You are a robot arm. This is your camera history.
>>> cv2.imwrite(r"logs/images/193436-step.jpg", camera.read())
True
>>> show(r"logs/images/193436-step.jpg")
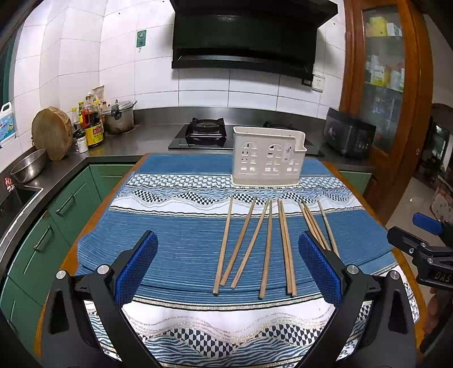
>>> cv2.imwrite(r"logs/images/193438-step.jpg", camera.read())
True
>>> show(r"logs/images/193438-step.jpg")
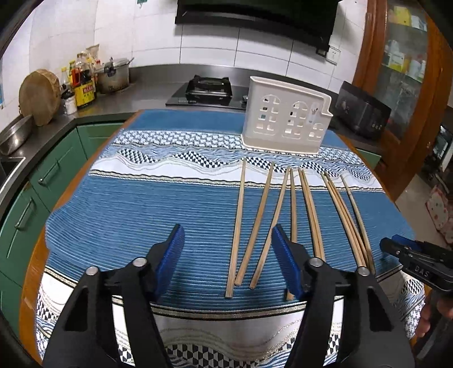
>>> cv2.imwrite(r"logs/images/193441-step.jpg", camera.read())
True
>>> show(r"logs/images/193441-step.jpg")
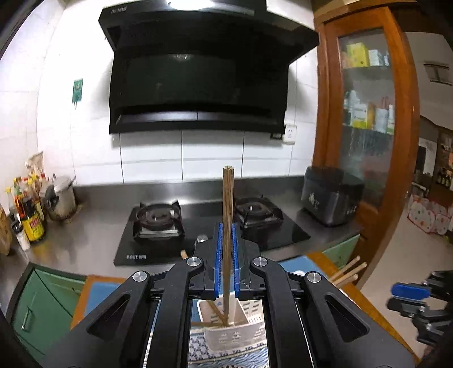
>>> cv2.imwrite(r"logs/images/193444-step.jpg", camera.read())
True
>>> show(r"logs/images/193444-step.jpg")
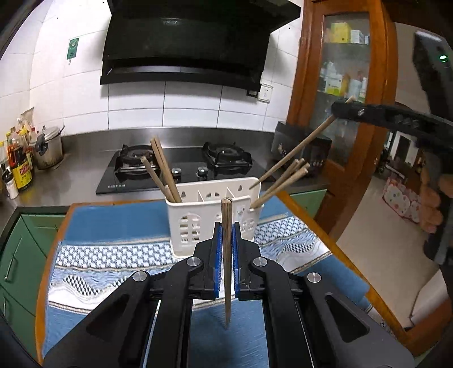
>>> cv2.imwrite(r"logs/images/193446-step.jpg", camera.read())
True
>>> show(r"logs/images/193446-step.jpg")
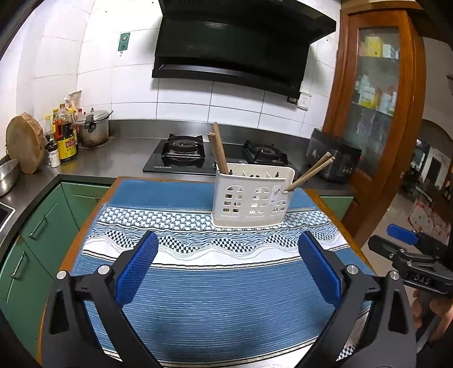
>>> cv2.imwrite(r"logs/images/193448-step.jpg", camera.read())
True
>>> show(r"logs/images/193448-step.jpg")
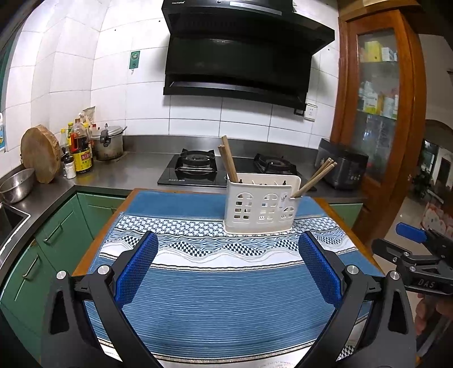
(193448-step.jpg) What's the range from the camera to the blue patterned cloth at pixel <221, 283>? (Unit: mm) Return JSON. {"result_mm": 295}
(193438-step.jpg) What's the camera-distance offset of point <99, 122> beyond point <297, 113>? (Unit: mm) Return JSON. {"result_mm": 236}
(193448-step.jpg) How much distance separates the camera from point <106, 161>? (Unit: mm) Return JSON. {"result_mm": 870}
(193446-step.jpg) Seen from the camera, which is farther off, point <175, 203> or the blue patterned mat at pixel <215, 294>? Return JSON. {"result": "point <175, 203>"}
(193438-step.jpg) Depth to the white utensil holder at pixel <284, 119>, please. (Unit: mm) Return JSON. {"result_mm": 320}
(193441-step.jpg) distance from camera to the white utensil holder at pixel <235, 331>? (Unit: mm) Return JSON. {"result_mm": 185}
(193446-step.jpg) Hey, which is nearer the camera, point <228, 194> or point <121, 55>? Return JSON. {"result": "point <228, 194>"}
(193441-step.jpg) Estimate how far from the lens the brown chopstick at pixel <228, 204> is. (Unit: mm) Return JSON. {"result_mm": 109}
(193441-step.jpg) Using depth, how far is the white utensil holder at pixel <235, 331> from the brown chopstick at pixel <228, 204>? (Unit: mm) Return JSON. {"result_mm": 217}
